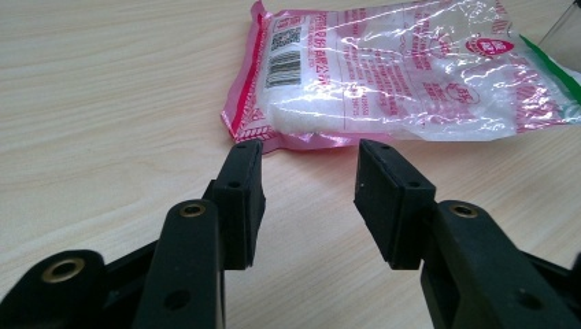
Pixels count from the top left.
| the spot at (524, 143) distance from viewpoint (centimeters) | 21.9 |
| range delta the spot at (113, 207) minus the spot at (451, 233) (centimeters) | 8.5 |
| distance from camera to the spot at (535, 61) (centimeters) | 18.7 |
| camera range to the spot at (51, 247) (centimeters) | 13.5 |
